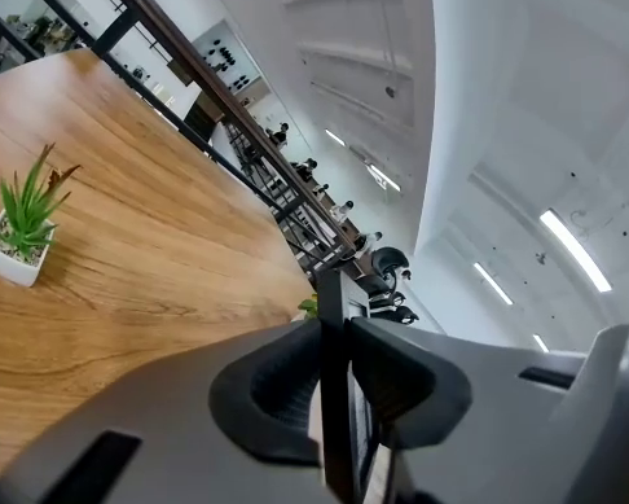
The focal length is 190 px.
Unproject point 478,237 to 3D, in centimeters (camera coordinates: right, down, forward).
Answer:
(352.8, -20.9, 340.8)

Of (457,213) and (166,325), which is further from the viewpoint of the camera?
(457,213)

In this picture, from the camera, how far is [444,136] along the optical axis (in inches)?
55.15

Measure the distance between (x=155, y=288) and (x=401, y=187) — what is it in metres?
5.256

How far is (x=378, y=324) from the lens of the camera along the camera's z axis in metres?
0.096

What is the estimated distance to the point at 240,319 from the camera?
338 mm

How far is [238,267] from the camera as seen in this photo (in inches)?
17.38

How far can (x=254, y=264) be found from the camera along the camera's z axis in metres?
0.513

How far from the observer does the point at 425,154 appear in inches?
62.49

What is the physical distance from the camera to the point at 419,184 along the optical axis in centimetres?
211.7

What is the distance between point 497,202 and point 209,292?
376.7cm

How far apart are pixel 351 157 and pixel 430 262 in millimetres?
3684

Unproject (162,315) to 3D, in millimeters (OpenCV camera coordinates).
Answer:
(-189, 84, 213)

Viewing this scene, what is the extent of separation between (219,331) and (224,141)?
16.012 ft

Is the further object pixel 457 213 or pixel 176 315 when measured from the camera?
pixel 457 213

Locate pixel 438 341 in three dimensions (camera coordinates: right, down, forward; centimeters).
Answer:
(4.8, 3.8, 6.8)

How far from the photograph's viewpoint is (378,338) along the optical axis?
85mm

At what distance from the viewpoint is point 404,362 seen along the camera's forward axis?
2.69 inches

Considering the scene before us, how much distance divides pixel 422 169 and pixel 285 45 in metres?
4.886

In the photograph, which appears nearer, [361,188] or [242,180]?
[242,180]

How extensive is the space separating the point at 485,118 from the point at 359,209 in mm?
3839

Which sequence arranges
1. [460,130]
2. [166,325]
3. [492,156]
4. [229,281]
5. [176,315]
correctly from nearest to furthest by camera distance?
[166,325] < [176,315] < [229,281] < [460,130] < [492,156]

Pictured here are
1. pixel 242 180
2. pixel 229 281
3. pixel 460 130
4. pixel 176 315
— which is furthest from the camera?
pixel 460 130
